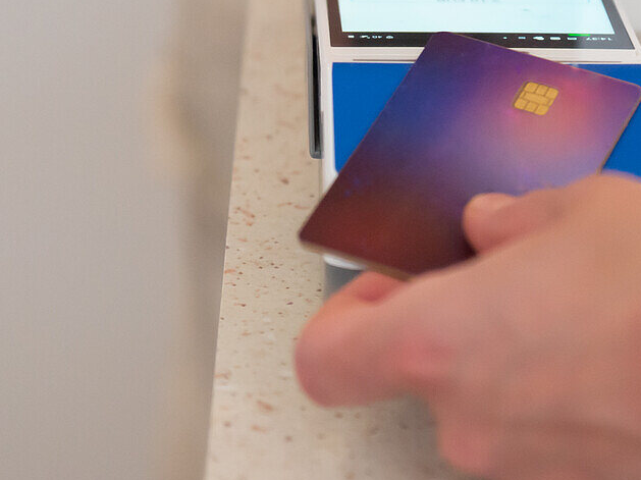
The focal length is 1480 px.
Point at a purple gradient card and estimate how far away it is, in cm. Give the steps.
Pixel: (464, 150)
Edge pixels: (303, 241), (616, 78)
Size in pixels = sqrt((616 - 303)^2 + (241 - 78)^2) = 353 px
True size: about 8.2 cm
Distance from the camera = focal length * true size / size in pixels = 1480 * 8.2 / 353 = 34.4 cm
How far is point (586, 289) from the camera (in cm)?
28.3
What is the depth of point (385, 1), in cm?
40.3
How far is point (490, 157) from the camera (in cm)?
34.1
